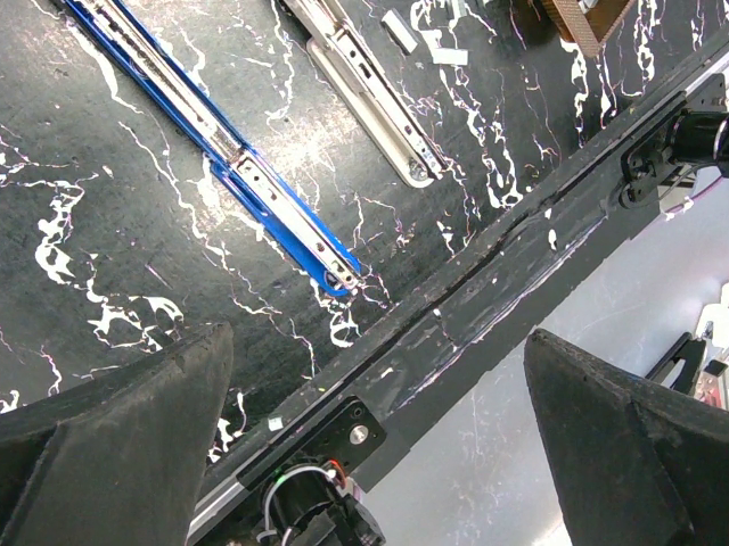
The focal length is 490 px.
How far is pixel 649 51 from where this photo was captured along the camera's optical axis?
0.537m

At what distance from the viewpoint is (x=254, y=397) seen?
0.419 metres

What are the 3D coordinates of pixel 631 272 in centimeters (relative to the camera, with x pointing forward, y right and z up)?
(64.2, 35.8, 0.1)

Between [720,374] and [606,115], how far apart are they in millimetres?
588

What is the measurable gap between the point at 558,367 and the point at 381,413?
0.394 meters

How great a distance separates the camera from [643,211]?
0.613m

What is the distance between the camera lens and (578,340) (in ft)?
2.043

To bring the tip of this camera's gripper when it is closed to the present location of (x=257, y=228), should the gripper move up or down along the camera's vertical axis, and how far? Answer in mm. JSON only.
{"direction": "up", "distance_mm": 53}

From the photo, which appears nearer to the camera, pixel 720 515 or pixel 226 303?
pixel 720 515

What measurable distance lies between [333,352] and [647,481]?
0.375 meters

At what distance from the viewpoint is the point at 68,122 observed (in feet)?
0.991

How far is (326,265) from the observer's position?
0.383 m

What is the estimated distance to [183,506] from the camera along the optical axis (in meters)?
0.117

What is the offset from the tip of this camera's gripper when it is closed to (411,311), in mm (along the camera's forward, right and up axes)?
(331, 43, -18)

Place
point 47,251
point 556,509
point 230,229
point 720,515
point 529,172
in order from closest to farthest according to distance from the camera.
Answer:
1. point 720,515
2. point 47,251
3. point 230,229
4. point 529,172
5. point 556,509

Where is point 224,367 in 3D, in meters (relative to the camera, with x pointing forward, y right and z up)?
(0.148, -0.041, -0.028)

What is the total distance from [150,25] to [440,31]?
0.222 m

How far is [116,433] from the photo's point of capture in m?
0.088

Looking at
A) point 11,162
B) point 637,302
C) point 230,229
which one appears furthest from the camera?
point 637,302

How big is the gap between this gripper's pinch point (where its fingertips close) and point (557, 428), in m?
0.057

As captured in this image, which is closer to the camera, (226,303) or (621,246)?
(226,303)

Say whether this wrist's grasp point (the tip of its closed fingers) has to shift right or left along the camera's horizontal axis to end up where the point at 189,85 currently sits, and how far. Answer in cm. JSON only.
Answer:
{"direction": "left", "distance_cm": 11.1}

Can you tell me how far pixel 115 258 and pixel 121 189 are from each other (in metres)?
0.047

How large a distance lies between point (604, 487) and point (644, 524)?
1.4cm

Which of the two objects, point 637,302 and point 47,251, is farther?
point 637,302

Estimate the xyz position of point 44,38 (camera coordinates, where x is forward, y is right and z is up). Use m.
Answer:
(0.286, -0.182, 0.134)

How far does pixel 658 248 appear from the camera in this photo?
25.83 inches
